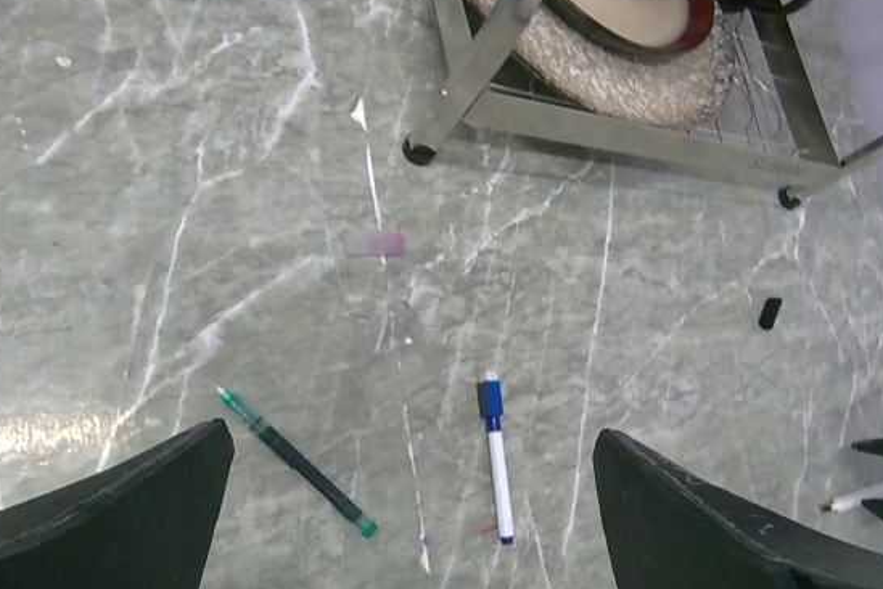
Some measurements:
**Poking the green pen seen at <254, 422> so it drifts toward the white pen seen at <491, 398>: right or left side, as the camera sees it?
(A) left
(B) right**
(A)

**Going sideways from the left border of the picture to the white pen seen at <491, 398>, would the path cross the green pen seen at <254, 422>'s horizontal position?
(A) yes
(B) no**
(A)

